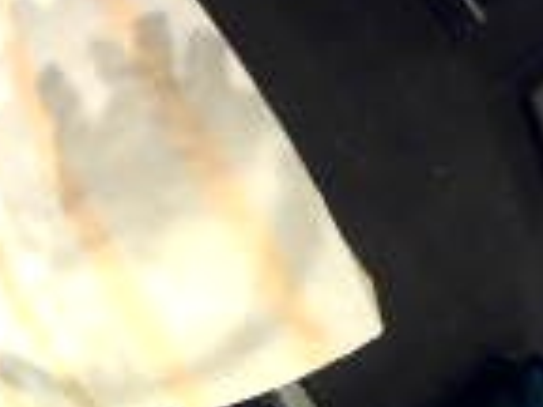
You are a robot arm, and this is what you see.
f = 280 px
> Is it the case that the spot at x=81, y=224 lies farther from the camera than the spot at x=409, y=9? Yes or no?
No.
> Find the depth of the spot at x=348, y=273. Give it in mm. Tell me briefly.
Depth: 127mm.
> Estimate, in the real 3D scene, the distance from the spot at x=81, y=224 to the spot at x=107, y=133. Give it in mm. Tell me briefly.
I'd say 47mm.
